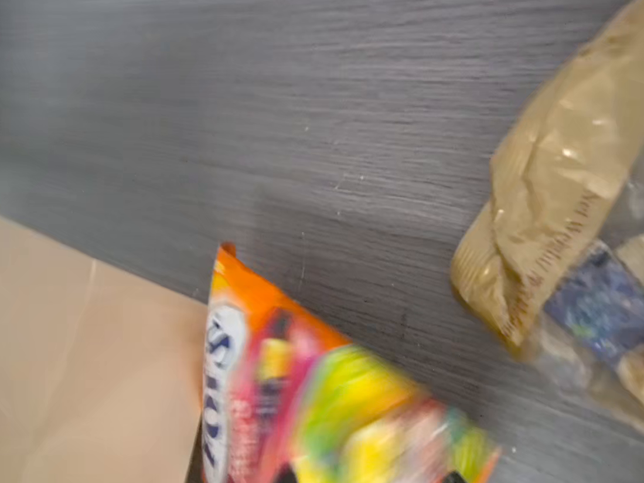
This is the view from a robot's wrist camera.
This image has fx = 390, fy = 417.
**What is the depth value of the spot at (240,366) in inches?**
6.2 inches

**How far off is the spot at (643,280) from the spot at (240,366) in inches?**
5.5 inches

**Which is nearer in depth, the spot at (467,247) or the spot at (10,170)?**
the spot at (467,247)

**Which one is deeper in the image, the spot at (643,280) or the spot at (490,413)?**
the spot at (490,413)

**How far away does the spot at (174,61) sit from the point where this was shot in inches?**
11.4 inches

